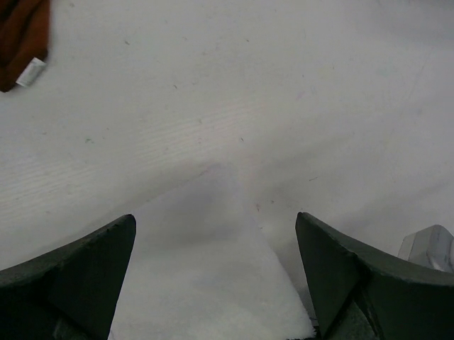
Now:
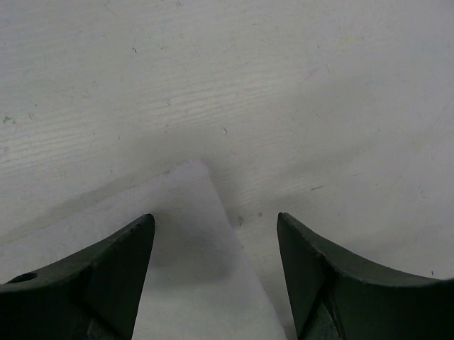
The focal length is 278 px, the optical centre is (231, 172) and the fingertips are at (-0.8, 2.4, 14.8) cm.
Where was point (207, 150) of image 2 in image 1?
[229, 155]
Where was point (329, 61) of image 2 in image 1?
[312, 86]
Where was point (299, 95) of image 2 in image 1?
[293, 111]
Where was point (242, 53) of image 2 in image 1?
[250, 83]
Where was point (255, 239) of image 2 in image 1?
[270, 221]
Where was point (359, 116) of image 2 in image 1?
[339, 123]
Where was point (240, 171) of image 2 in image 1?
[254, 169]
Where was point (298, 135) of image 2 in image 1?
[295, 140]
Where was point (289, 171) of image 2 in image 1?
[291, 166]
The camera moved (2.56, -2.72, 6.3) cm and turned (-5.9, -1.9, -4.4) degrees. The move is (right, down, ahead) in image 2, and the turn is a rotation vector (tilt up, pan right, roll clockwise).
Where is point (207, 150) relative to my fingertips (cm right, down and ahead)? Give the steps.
In image 1: (229, 155)
Lens distortion: small
Without the rotation = (229, 155) rotated by (5.9, 1.9, 4.4) degrees = (241, 126)
Shift in x = 241 - 207 = 34 px
Pixels from centre = 241 - 231 = 10 px
Depth = (focal length * move right - pixels from centre * move ahead) / shift = (278 * 2.56 - 10 * 6.3) / 34 = (711.68 - 63) / 34 = 648.68 / 34 = 19.1 cm
Right of the camera = (x - centre x) * depth / focal length = (207 - 231) * 19.1 / 278 = -1.6 cm
Down from the camera = (y - centre y) * depth / focal length = (150 - 172) * 19.1 / 278 = -1.5 cm
Offset = (right, down, depth) - fingertips = (-1.6, -1.5, 19.1) - (-0.8, 2.4, 14.8) = (-0.8, -3.9, 4.3) cm
Between the fingers? no
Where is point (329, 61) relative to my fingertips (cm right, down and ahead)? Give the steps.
In image 1: (312, 86)
Lens distortion: small
Without the rotation = (312, 86) rotated by (5.9, 1.9, 4.4) degrees = (333, 60)
Shift in x = 333 - 329 = 4 px, too small to triangulate
Estimated depth ≈ 19.8 cm
Right of the camera ≈ 7.1 cm
Down from the camera ≈ -8.0 cm
Offset = (right, down, depth) - fingertips = (7.1, -8.0, 19.8) - (-0.8, 2.4, 14.8) = (7.9, -10.4, 5.0) cm
Between the fingers? no
